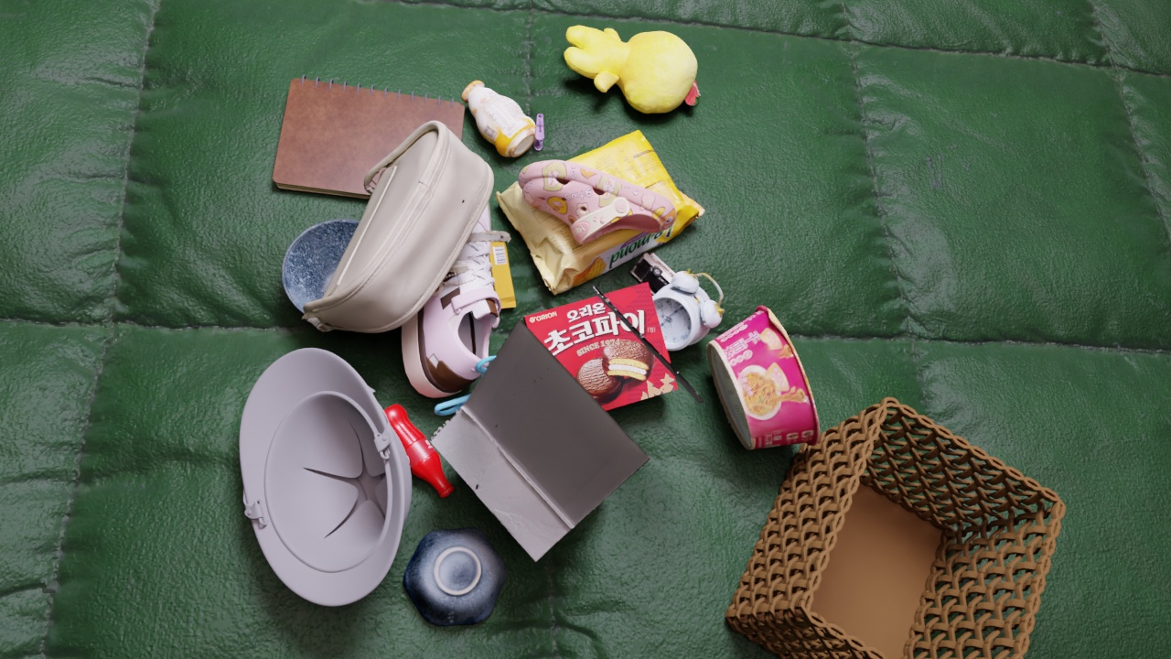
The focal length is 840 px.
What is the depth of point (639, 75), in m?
1.137
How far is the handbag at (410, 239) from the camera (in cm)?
93.2
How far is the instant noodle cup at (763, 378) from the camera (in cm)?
100.4
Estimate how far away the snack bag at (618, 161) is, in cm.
110.2
